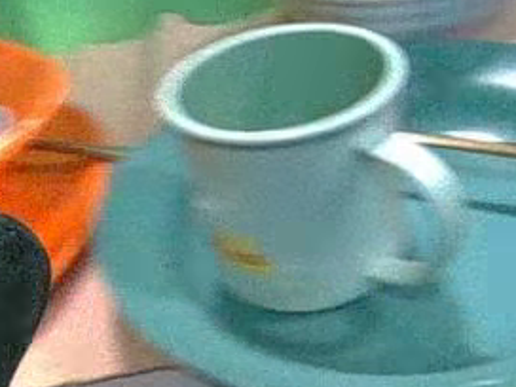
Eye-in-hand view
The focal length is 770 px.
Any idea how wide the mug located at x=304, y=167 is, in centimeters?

about 7.2 cm

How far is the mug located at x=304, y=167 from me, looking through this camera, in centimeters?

about 23.6 cm

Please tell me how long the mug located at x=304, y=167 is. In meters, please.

about 0.103 m

